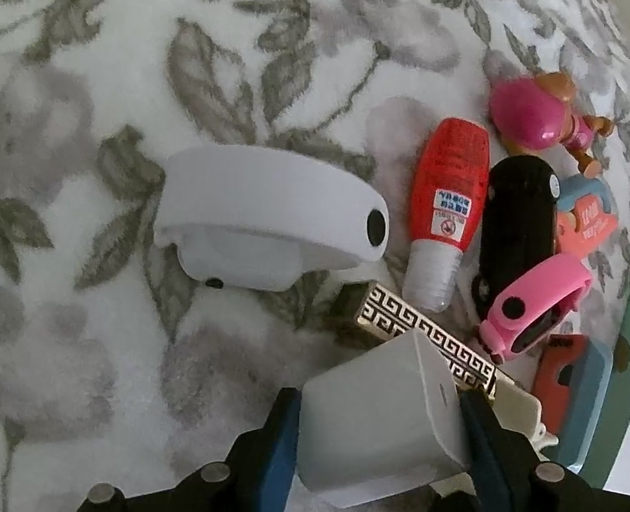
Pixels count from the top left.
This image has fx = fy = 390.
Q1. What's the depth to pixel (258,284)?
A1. 4.7 in

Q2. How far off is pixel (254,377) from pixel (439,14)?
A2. 7.2 in

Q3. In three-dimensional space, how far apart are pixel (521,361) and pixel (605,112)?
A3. 7.8 in

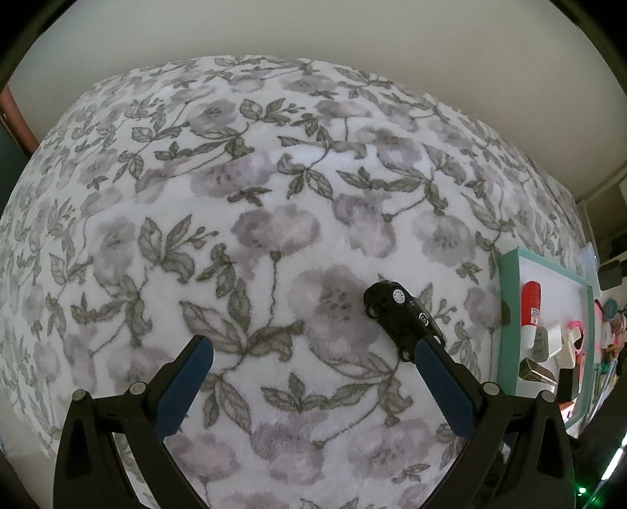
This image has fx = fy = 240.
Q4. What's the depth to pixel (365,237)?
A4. 7.6 in

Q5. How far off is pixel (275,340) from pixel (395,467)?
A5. 5.9 in

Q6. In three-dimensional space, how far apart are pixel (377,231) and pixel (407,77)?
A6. 12.7 in

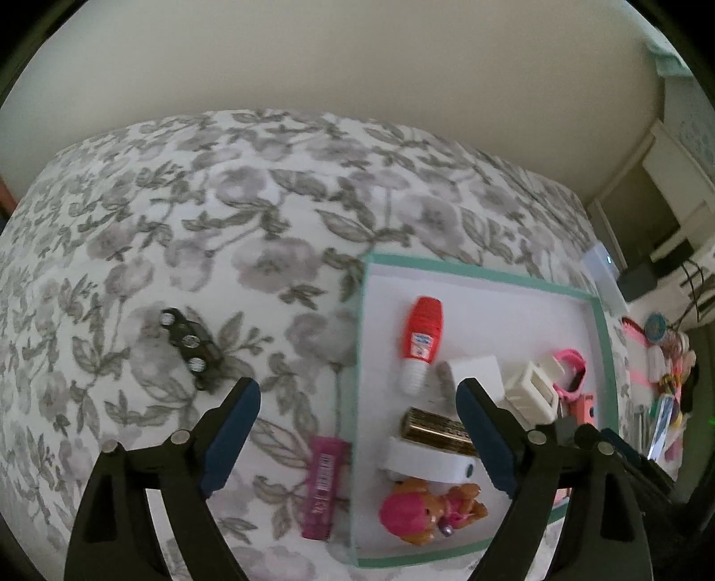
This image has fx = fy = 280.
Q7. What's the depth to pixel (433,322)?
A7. 7.9 in

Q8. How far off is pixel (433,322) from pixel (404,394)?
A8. 2.3 in

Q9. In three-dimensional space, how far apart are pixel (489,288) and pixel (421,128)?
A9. 12.2 in

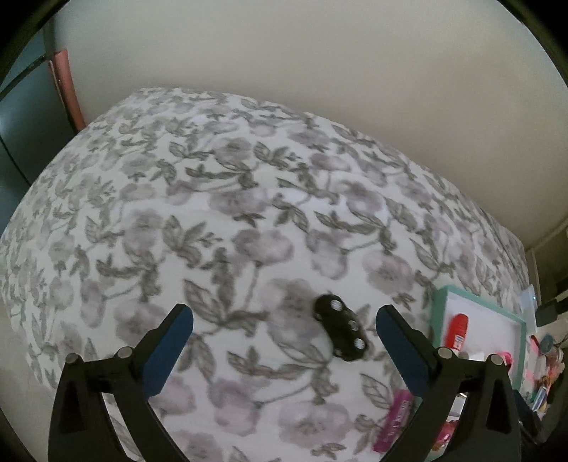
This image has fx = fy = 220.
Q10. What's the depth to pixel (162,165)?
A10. 11.5 in

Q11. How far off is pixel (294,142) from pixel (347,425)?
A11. 15.9 in

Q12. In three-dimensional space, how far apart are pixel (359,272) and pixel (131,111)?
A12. 24.5 in

